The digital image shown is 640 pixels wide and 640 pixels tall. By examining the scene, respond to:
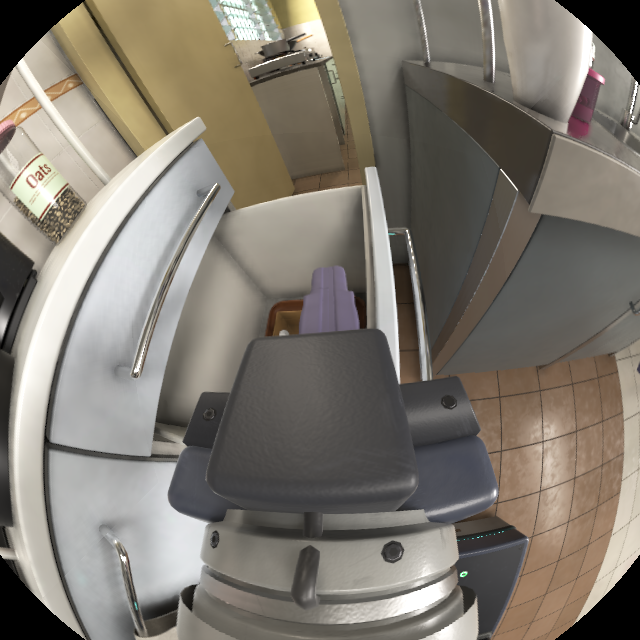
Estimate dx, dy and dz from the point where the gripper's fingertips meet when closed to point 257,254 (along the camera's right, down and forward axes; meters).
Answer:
(-0.120, -0.089, 0.247)

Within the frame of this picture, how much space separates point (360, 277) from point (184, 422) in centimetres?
39.5

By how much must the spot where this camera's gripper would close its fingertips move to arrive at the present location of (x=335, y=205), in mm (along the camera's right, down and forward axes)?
(15, -129, 139)

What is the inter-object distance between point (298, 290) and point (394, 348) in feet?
1.244

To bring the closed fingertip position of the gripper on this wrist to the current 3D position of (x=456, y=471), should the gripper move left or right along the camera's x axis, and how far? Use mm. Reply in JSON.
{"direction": "right", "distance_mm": 23}

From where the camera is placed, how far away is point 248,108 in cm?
86.2

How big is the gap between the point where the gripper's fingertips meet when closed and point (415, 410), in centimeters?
12.4

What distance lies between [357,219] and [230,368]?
331 millimetres

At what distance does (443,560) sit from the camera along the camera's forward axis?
0.074ft

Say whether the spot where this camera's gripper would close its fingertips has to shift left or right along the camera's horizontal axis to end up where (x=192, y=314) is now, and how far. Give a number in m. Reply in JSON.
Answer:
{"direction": "left", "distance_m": 0.197}

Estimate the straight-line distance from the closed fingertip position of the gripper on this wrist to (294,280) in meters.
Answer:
0.325

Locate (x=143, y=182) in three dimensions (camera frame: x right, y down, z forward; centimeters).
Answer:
(-16.4, -12.8, 15.3)

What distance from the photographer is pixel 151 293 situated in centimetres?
18.5

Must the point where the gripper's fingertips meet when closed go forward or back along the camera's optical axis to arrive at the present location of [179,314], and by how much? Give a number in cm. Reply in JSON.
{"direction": "forward", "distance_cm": 5.6}

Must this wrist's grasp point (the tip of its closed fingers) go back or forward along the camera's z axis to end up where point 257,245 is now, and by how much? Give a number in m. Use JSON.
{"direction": "forward", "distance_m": 0.225}

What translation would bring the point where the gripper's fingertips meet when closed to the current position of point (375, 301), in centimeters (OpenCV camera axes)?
(4.0, 1.4, 3.3)

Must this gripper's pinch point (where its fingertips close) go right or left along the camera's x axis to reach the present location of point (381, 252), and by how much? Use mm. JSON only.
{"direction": "right", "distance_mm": 47}

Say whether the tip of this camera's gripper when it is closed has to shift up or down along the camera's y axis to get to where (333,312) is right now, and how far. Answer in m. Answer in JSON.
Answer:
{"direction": "down", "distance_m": 0.026}

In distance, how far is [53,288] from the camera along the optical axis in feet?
0.284

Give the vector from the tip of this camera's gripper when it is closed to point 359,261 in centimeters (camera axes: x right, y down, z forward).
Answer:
(6.3, -7.4, 24.5)
